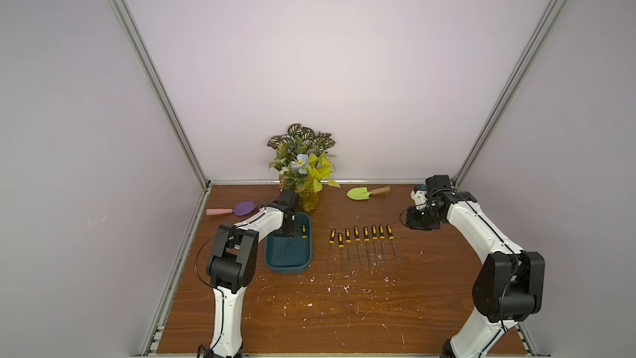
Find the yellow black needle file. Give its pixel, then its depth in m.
(333, 231), 1.051 m
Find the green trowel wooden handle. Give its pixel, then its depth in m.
(361, 193), 1.190 m
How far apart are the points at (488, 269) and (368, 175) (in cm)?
84.7
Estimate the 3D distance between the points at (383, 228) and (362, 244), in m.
0.116
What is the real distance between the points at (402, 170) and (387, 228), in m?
0.326
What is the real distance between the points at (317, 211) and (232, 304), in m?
0.605
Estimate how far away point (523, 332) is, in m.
0.868
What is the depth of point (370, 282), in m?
0.926
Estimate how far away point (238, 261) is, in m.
0.573
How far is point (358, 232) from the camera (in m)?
1.049
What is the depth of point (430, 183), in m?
0.765
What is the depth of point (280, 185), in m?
0.988
